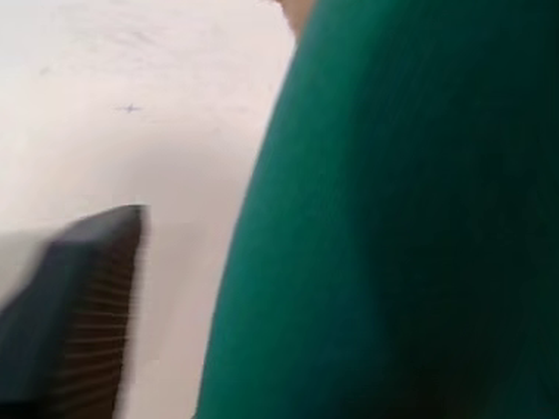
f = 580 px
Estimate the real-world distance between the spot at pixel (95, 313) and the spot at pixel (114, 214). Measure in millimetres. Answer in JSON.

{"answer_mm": 28}

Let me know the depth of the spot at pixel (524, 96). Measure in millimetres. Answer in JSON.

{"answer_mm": 55}

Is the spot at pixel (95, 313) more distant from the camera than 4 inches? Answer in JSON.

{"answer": false}

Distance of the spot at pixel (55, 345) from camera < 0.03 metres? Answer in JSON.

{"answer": false}

